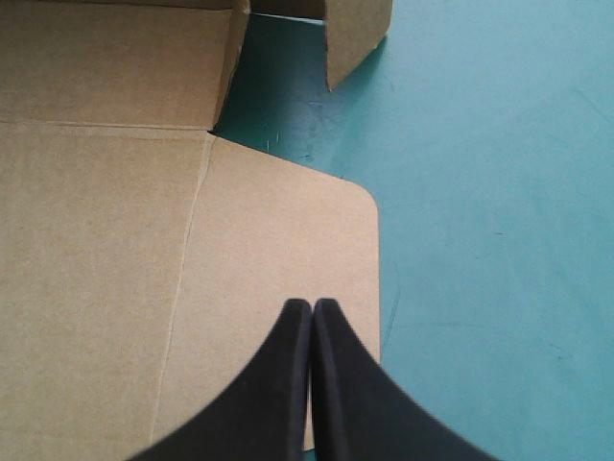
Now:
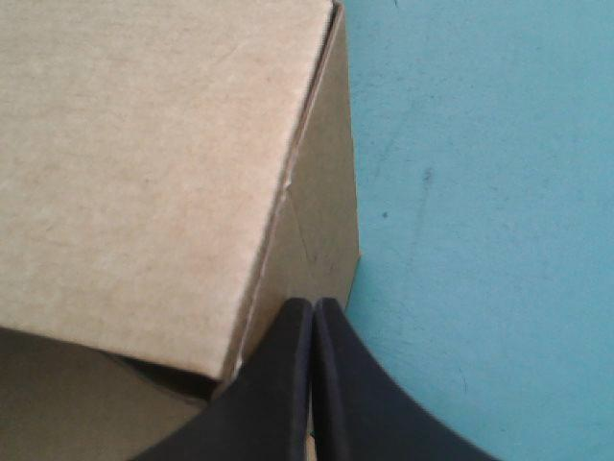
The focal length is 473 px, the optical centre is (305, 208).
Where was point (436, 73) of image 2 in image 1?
out of view
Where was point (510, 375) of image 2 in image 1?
[420, 74]
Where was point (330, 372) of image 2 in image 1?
on the gripper
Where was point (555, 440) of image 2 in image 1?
[461, 111]
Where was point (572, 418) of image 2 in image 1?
[472, 95]
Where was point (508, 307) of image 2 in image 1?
[413, 31]
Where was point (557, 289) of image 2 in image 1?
[450, 15]
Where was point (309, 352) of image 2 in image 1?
on the gripper
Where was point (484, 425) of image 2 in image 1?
[404, 110]
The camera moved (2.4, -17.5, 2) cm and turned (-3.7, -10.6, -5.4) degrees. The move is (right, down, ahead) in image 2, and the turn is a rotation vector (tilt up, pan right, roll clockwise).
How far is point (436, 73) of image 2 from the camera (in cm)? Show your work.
Match in image 1: out of view, so can't triangulate
Estimated depth: about 31.9 cm
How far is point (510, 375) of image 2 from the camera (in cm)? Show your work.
Match in image 1: (420, 74)
Lens distortion: small
Without the rotation = (420, 74) rotated by (3.7, 10.6, 5.4) degrees = (537, 47)
Shift in y = 47 - 375 = -328 px
Pixels from centre = 47 - 208 = -161 px
Depth = (focal length * move down - pixels from centre * move ahead) / shift = (473 * (-17.5) - (-161) * 2) / (-328) = (-8277.5 - (-322)) / (-328) = -7955.5 / (-328) = 24.3 cm
